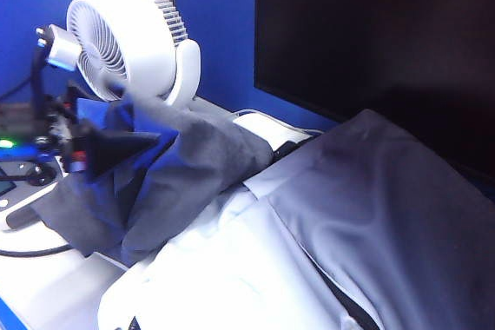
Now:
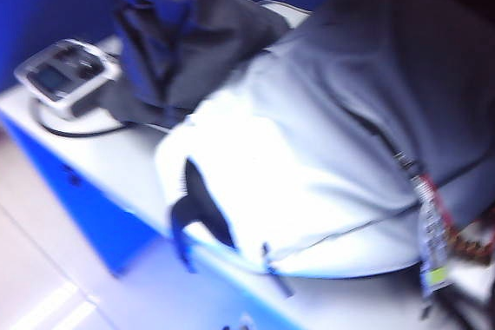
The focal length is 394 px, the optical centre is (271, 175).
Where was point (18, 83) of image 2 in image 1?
out of view
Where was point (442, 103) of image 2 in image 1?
[444, 301]
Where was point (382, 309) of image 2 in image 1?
out of view
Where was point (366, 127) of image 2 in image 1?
[355, 317]
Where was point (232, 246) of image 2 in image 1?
out of view
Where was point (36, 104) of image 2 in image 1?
out of view
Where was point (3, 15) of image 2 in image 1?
out of view
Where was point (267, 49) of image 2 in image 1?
[247, 184]
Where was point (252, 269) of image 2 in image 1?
out of view
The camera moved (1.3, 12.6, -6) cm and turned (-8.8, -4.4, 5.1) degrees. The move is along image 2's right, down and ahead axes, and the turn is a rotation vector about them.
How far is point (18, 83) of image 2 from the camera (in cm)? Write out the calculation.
In image 1: out of view, so can't triangulate
Depth ≈ 85.3 cm
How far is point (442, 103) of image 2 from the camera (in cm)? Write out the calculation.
In image 1: (444, 301)
Lens distortion: small
With the camera's turn undone = (444, 301) rotated by (8.8, 4.4, -5.1) degrees = (483, 223)
Disparity in y = 223 - 103 = 120 px
Pixels from centre = 223 - 175 = 48 px
Depth = (focal length · move down - pixels from centre · move ahead) / disparity = (394 · 12.6 - 48 · (-6)) / 120 = (4964.4 - (-288)) / 120 = 5252.4 / 120 = 43.8 cm
